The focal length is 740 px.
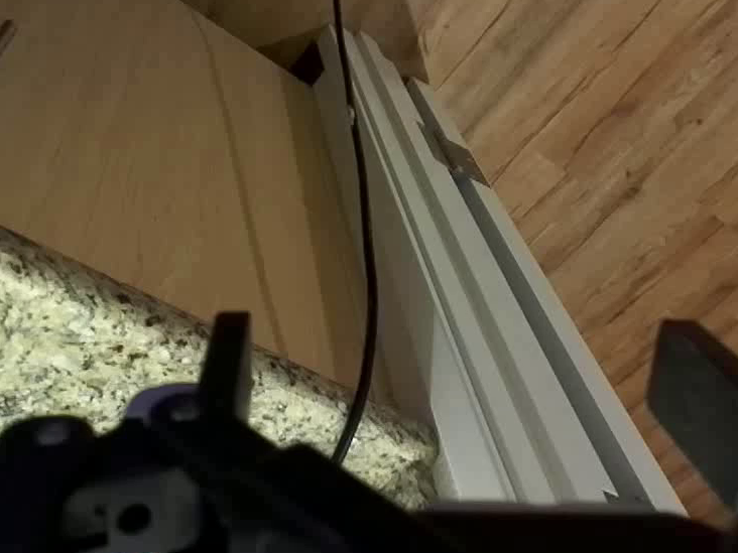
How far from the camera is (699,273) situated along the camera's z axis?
1.675 meters

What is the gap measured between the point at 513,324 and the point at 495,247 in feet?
0.590

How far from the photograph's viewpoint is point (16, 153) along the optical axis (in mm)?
506

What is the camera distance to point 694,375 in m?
0.148

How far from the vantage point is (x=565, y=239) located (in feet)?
5.115

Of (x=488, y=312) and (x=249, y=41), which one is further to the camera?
(x=249, y=41)

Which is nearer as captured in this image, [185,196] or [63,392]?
[63,392]

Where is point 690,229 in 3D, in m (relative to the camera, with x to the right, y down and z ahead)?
(0.668, -0.100, 1.592)

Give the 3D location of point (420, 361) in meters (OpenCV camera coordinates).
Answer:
(0.043, 0.072, 0.637)

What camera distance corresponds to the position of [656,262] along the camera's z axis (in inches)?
64.42

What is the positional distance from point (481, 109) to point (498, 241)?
1.825 ft

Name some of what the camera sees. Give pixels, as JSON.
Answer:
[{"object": "black cable", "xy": [364, 223]}]

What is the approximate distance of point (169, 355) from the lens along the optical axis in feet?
1.560

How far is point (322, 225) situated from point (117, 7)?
347 mm

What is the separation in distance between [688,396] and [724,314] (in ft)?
5.832

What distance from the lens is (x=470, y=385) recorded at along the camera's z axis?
59.0 cm

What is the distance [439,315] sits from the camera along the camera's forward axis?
637mm

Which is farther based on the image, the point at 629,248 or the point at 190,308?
the point at 629,248
